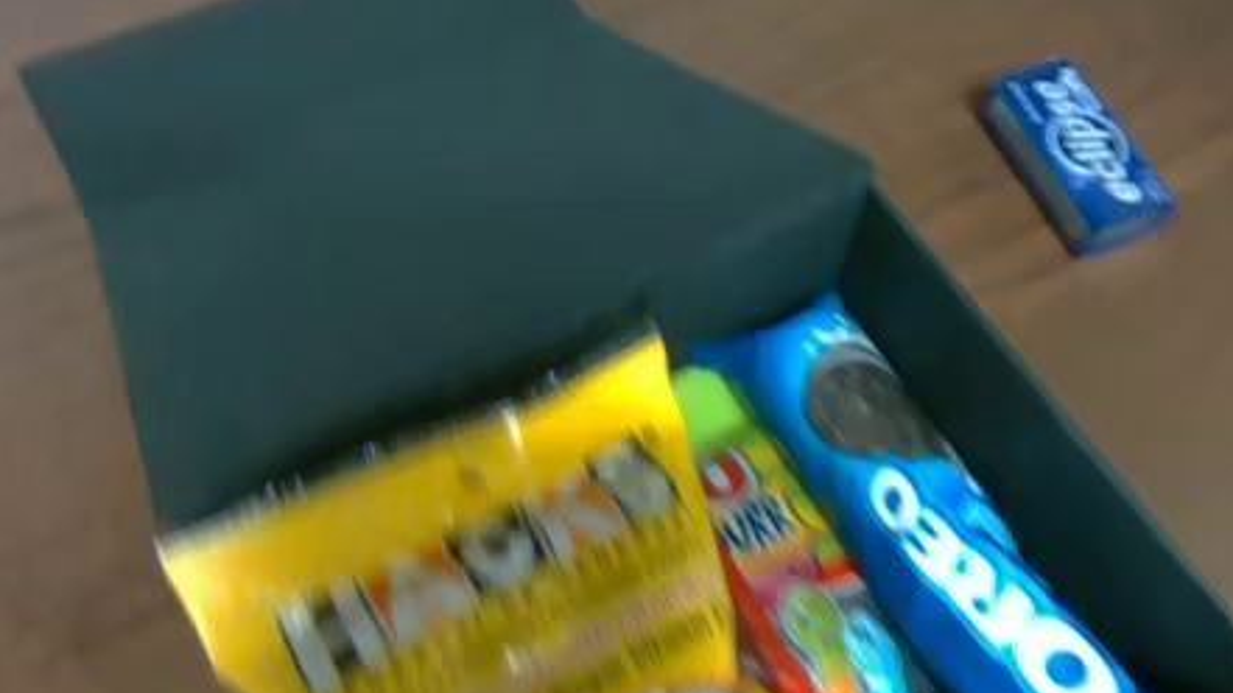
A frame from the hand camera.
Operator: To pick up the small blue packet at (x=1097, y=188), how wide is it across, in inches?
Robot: approximately 1.7 in
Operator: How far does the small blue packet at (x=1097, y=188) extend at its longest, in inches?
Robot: approximately 3.1 in
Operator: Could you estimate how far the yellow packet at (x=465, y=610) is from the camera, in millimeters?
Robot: approximately 189 mm
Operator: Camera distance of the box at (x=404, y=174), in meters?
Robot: approximately 0.291 m
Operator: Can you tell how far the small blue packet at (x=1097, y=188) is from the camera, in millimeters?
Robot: approximately 337 mm
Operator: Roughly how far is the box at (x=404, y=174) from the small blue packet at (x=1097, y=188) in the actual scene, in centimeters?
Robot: approximately 24.7 cm
